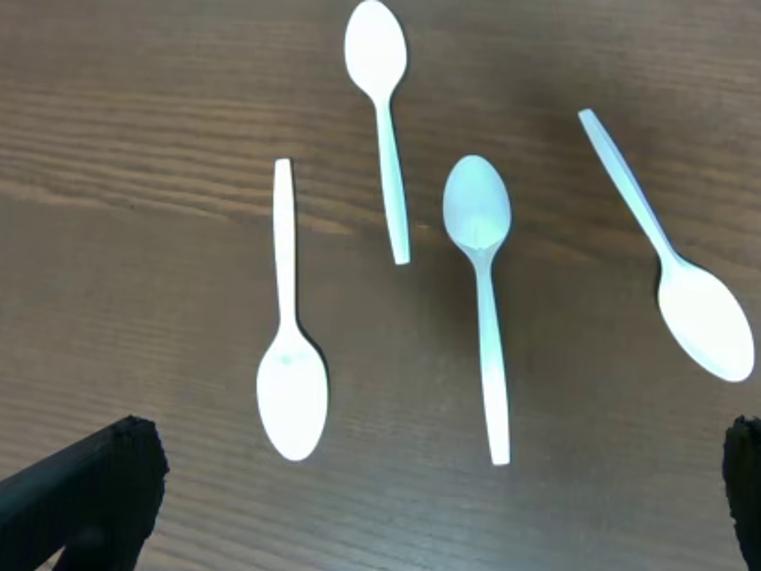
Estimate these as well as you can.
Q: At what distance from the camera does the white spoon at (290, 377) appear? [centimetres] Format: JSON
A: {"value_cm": 31.7}
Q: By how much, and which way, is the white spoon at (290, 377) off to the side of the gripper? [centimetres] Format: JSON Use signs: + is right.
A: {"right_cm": -7.6}
